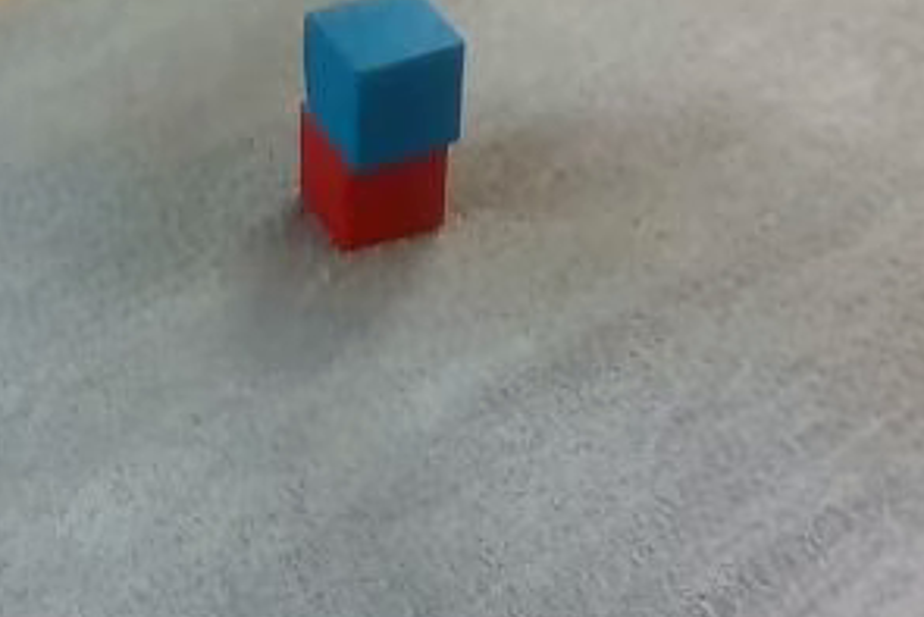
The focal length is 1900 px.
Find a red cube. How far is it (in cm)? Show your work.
Position in the image: (374, 198)
Edges: (302, 181), (443, 181)
Apparent span = 443 - 302 = 141 px
Physical span ~ 4.9 cm
Depth = focal length * physical span / apparent span = 1900 * 4.9 / 141 = 66.0 cm
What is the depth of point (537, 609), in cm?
53.4
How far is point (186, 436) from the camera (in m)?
0.589
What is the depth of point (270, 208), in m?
0.675
